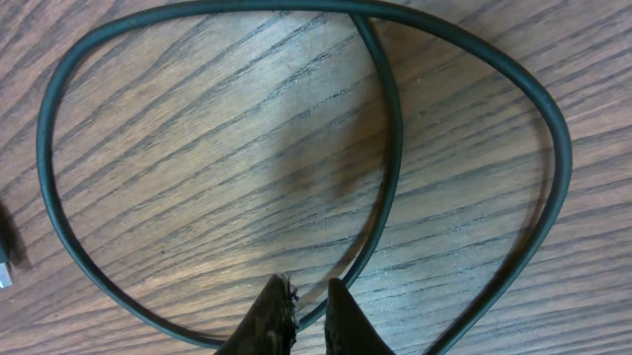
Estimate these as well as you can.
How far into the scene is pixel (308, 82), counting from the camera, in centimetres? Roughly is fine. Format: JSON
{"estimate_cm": 10}
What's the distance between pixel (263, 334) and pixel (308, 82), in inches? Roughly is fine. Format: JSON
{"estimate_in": 3}
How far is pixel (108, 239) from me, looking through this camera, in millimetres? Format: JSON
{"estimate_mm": 143}
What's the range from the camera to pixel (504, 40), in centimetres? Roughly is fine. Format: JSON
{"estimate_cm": 9}
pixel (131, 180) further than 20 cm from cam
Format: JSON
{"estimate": false}
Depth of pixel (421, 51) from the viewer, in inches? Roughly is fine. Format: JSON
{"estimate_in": 4}
